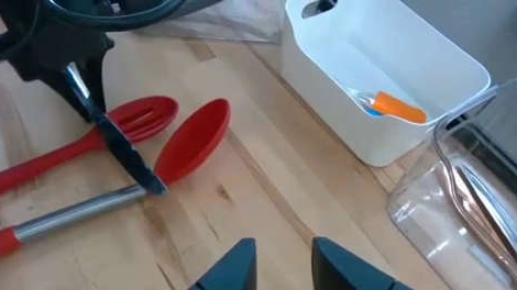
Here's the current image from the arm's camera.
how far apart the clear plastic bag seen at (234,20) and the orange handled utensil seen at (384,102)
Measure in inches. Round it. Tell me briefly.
I get 9 in.
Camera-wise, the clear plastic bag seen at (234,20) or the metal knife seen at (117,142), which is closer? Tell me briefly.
The metal knife is the nearer one.
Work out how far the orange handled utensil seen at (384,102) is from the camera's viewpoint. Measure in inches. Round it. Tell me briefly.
Maybe 16 in.
